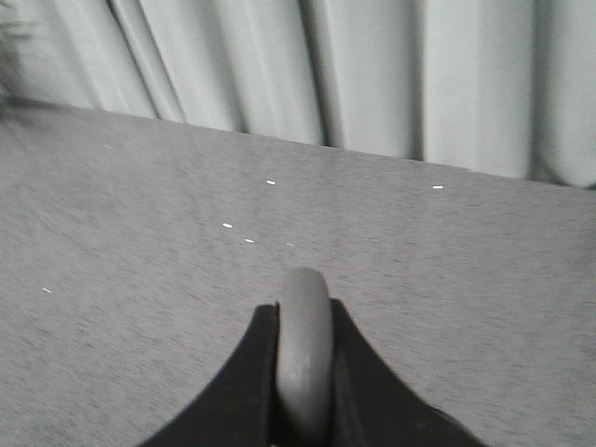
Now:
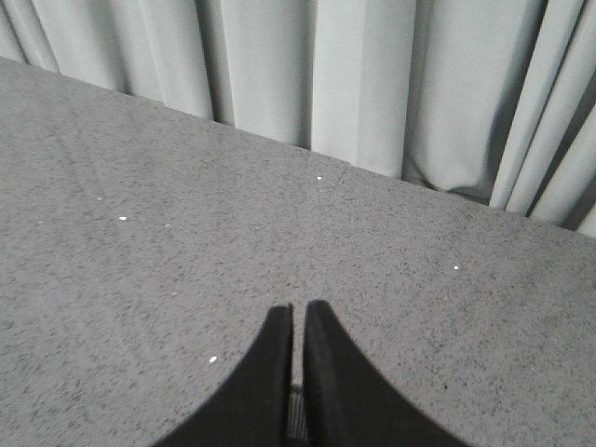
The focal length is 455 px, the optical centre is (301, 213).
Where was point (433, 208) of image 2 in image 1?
[574, 206]
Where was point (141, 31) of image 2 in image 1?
[254, 72]
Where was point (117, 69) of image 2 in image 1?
[235, 111]
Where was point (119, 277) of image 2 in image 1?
[251, 294]
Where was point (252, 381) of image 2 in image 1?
on the gripper
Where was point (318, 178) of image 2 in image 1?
[438, 187]
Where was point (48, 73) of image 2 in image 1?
[177, 124]
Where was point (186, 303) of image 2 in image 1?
hidden
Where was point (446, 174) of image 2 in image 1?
[582, 170]
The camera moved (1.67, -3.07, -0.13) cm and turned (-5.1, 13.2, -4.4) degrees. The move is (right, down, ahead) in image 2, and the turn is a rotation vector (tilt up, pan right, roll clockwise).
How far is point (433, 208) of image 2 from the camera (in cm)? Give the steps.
Match in image 1: (574, 206)
Lens distortion: small
Without the rotation = (574, 206) rotated by (5.1, -13.2, 4.4) degrees = (449, 183)
Shift in y = 183 − 208 = -25 px
Pixels from centre = 183 − 213 = -30 px
Depth = (focal length × move down − pixels from centre × move ahead) / shift = (455 × (-3.07) − (-30) × (-0.13)) / (-25) = (-1396.85 − 3.9) / (-25) = -1400.75 / (-25) = 56.0 cm
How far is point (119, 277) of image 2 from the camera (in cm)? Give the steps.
Match in image 1: (251, 294)
Lens distortion: small
Without the rotation = (251, 294) rotated by (5.1, -13.2, 4.4) degrees = (137, 248)
Shift in y = 248 − 277 = -29 px
Pixels from centre = 248 − 213 = 35 px
Depth = (focal length × move down − pixels from centre × move ahead) / shift = (455 × (-3.07) − 35 × (-0.13)) / (-29) = (-1396.85 − (-4.55)) / (-29) = -1392.3 / (-29) = 48.0 cm
